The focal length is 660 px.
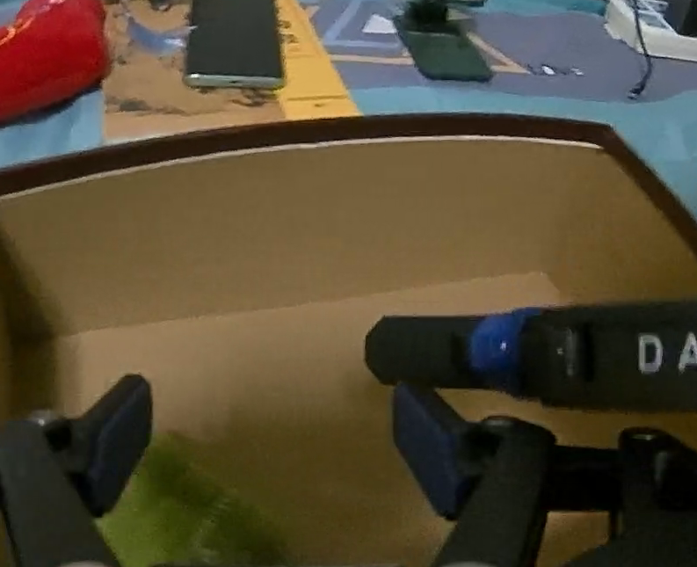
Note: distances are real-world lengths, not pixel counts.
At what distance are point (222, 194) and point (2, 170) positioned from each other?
0.308 feet

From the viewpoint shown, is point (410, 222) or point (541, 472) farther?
point (410, 222)

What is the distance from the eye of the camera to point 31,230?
0.250 metres

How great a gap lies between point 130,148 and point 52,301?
0.291 ft

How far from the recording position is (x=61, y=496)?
7.6cm

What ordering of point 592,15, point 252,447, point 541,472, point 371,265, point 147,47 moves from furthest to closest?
1. point 592,15
2. point 147,47
3. point 371,265
4. point 252,447
5. point 541,472

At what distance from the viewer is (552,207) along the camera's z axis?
0.326m

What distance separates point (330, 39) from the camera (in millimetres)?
545

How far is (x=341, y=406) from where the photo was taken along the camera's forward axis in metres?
0.311

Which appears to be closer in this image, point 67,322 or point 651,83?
point 67,322

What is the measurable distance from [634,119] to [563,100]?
0.218ft

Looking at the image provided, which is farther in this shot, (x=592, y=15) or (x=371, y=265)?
(x=592, y=15)

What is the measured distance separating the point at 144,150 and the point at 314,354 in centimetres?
13.2

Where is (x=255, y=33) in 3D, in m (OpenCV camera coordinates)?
(-0.073, -0.200, 0.496)

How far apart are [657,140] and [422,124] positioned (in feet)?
1.064

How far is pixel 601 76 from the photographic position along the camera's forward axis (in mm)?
588

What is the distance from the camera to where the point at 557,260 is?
14.13 inches

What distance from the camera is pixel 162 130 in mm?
410

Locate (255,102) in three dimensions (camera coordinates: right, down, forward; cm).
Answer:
(-6.5, -12.7, 44.5)

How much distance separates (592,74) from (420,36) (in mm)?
179

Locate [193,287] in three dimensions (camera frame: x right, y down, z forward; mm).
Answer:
(-74, 2, 309)

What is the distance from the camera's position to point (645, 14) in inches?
25.40

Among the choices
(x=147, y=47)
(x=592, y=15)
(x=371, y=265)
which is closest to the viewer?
(x=371, y=265)
